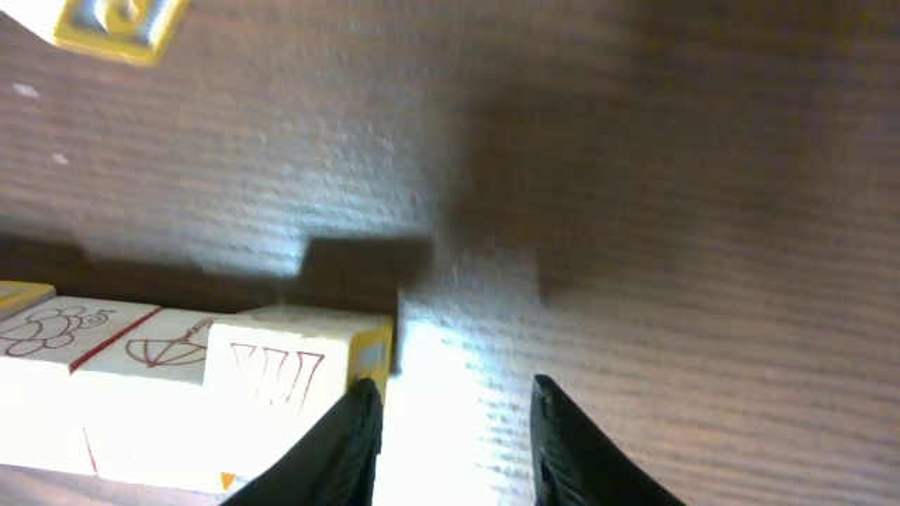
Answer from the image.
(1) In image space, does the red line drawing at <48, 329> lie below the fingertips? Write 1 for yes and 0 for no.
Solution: 0
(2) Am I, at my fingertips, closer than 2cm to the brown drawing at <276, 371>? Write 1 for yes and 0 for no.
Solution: 0
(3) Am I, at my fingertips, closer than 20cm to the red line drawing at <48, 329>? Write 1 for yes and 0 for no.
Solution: 1
